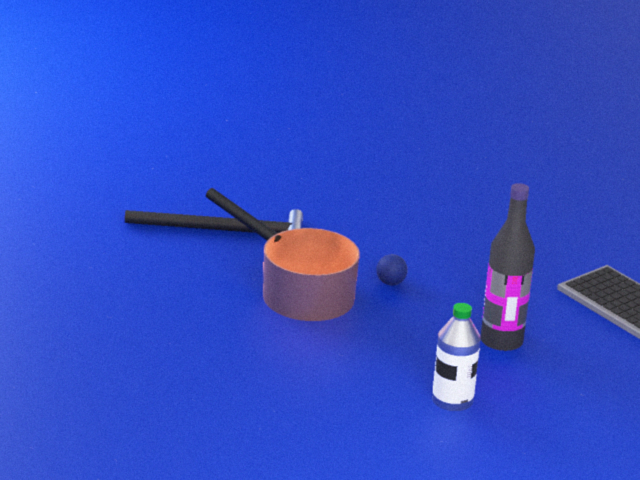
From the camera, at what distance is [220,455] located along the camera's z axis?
130.25 inches

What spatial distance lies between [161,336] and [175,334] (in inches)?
0.99

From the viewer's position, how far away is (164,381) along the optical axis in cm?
348.5

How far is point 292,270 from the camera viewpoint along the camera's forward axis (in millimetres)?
3812

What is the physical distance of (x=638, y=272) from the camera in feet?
12.817

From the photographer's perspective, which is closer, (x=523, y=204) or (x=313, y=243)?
(x=523, y=204)

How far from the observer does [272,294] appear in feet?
12.115

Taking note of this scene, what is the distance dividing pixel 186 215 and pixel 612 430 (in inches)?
37.76

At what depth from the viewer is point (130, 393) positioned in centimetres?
344.7

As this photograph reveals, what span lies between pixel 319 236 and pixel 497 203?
0.485 metres

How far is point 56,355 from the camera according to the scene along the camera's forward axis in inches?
139.18

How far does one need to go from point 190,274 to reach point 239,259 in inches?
4.26

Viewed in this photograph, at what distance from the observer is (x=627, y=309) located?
3751 millimetres

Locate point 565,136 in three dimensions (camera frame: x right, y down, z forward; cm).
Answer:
(51.7, -21.8, 439.8)

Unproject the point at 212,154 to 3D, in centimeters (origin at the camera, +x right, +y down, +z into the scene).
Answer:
(-21.7, -17.3, 422.6)

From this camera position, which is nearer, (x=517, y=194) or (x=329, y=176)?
(x=517, y=194)

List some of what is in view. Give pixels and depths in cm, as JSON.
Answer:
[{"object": "bottle", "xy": [509, 278], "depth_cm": 356.5}, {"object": "pot", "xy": [304, 259], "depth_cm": 380.8}]

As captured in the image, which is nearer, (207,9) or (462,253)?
(462,253)
